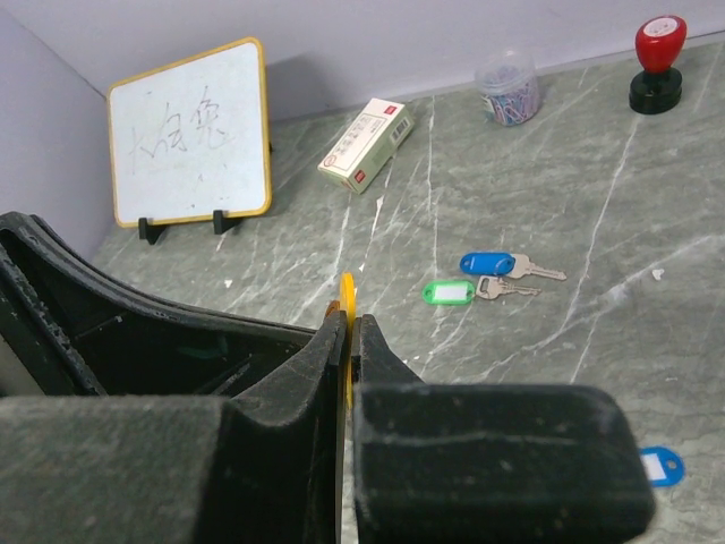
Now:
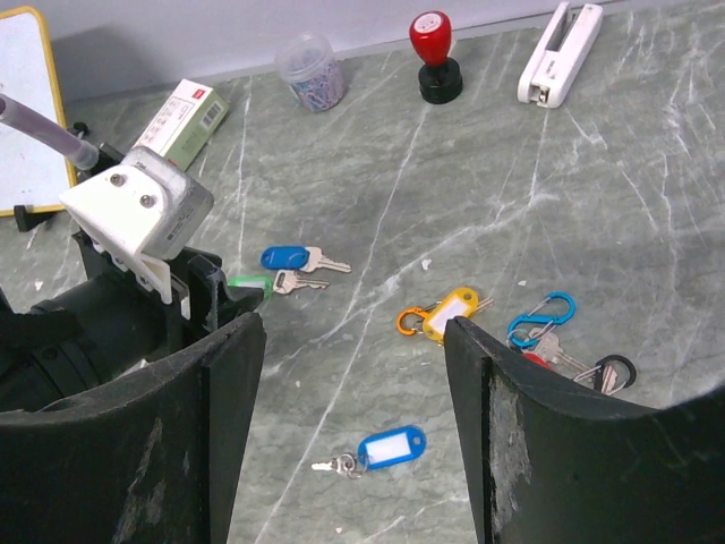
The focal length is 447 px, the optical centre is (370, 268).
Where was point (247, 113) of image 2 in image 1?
[432, 129]
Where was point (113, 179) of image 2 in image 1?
moved
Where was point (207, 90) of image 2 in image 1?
[399, 106]
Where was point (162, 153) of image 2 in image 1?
[354, 164]
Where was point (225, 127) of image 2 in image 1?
[410, 142]
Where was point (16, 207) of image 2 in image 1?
[215, 212]
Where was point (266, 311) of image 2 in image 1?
[469, 315]
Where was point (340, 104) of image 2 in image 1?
[534, 118]
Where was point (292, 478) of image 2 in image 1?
hidden
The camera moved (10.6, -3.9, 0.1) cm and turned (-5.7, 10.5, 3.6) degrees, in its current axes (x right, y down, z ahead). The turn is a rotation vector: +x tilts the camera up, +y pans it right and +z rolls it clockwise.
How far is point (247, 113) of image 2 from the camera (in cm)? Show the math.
Same point in image 1: (432, 129)
Lens distortion: small
Without the rotation = (432, 129) rotated by (5.7, -10.5, -3.6) degrees = (340, 78)
Parallax in x = 340 − 247 = 93 px
Pixels from centre = 340 − 370 = -30 px
Depth = (focal length × move right − pixels from centre × move ahead) / parallax = (447 × 10.6 − (-30) × 0.1) / 93 = (4738.2 − (-3)) / 93 = 4741.2 / 93 = 51.0 cm
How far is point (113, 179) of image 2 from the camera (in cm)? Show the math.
Same point in image 1: it moved, so can't triangulate
Depth by eye ≈ 20.5 cm
